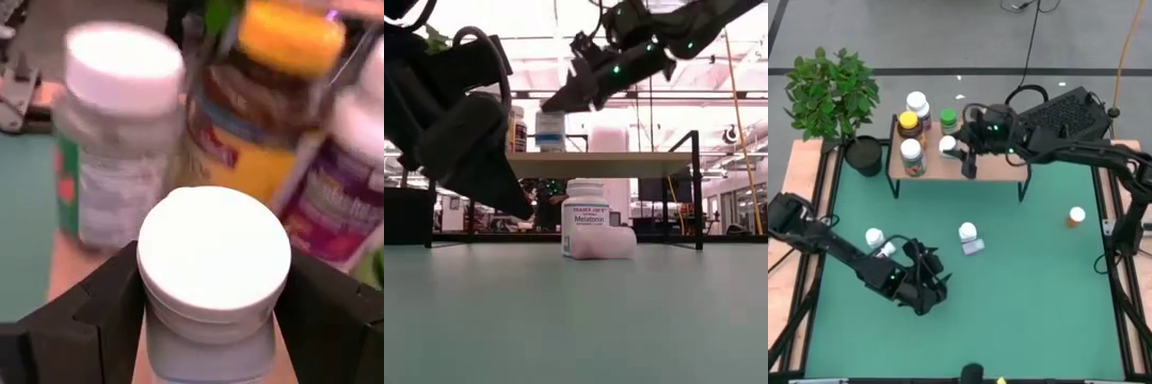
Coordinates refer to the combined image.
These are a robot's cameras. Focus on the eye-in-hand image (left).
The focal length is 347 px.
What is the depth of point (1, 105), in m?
0.508
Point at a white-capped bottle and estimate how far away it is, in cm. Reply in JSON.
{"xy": [214, 283], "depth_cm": 7.7}
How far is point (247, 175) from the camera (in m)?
0.173
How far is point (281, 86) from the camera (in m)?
0.157
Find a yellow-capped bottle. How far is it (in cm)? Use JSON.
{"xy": [276, 96], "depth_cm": 15.7}
